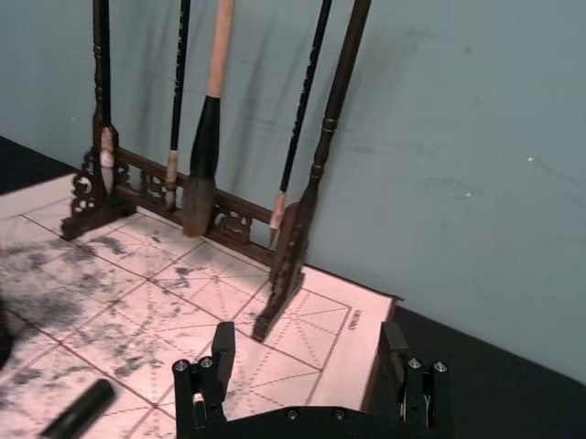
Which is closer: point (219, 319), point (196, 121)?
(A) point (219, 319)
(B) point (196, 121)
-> (A) point (219, 319)
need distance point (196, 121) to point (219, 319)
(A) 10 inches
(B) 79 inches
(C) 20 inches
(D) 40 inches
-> (A) 10 inches
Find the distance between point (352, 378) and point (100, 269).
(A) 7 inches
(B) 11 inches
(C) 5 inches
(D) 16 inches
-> (B) 11 inches
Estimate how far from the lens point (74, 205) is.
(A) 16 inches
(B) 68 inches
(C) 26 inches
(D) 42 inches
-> (A) 16 inches
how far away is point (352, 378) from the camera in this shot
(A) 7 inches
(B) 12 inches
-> (B) 12 inches
